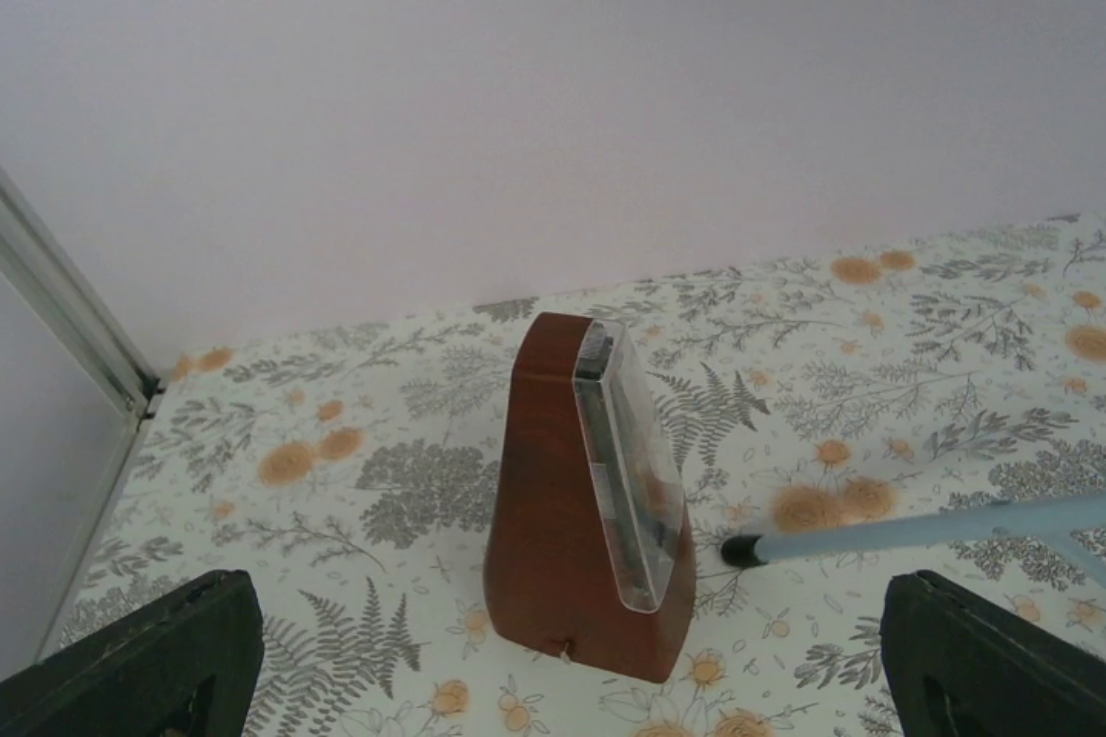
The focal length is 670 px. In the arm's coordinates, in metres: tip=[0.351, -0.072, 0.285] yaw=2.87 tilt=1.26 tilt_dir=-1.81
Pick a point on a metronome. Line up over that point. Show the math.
Metronome: pixel (592, 541)
Where the gripper would land: below the image
Gap right in the image ≈ -0.006 m
Gap up in the image ≈ 0.117 m
Image right, in the arm's axes = (cos(yaw), sin(yaw)) = (cos(2.87), sin(2.87)) = (-0.963, 0.268)
Image up, in the arm's axes = (-sin(yaw), cos(yaw)) = (-0.268, -0.963)
Move = gap right · image right + gap up · image up = -0.006 · (-0.963, 0.268) + 0.117 · (-0.268, -0.963) = (-0.026, -0.114) m
New position = tip + move = (0.351, -0.072) + (-0.026, -0.114) = (0.325, -0.186) m
Distance to move = √((-0.026)² + (-0.114)²) = 0.117 m
Lined up to begin with (within 0.02 m)? 0.117 ≥ 0.02, so no
